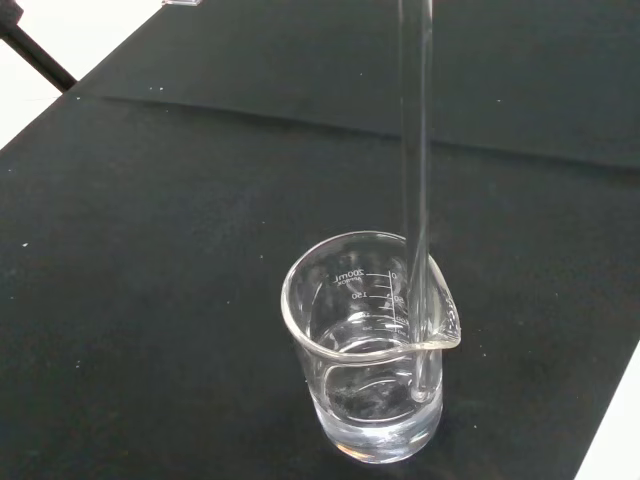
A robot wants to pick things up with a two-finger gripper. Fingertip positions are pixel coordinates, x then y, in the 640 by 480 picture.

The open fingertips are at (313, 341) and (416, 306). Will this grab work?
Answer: No

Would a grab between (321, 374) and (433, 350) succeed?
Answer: No

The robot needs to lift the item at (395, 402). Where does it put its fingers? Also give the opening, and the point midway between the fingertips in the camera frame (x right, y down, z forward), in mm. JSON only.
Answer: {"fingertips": [[269, 344], [473, 316]], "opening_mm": 90, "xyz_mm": [21, 39, 267]}

